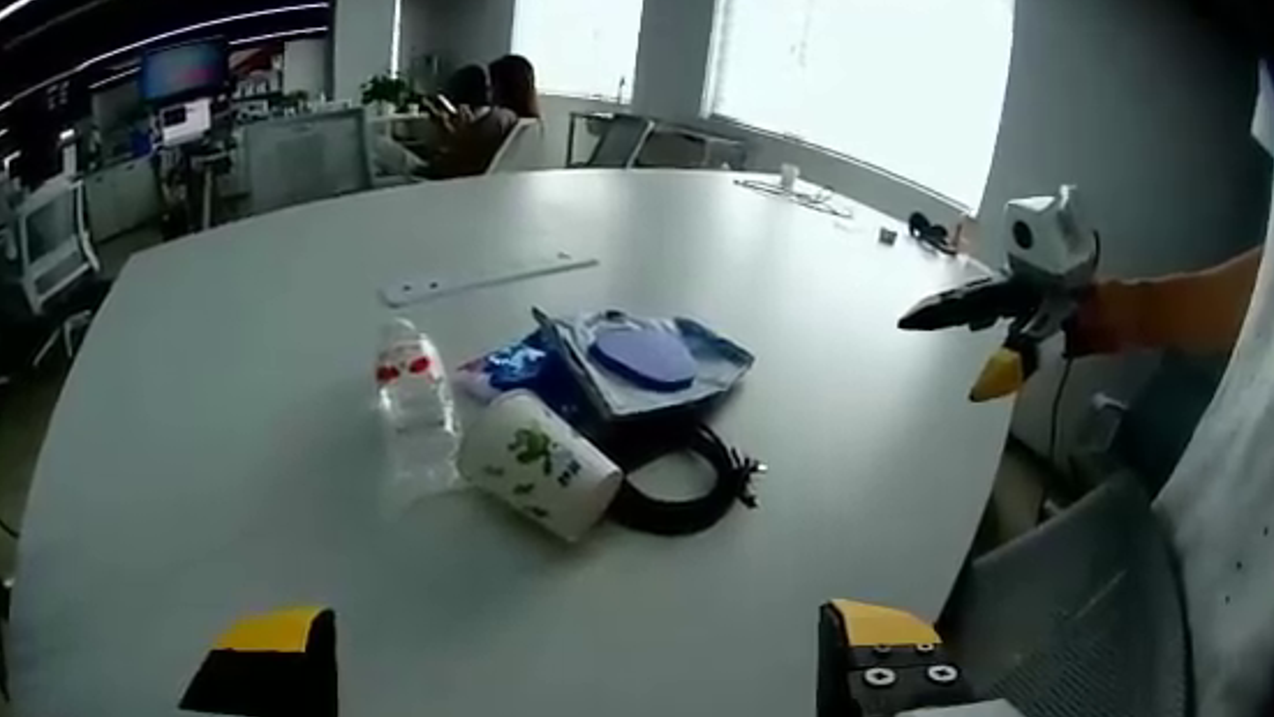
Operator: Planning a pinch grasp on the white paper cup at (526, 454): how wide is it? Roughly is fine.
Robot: Roughly 6 cm.
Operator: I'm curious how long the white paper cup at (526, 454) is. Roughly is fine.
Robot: Roughly 9 cm.
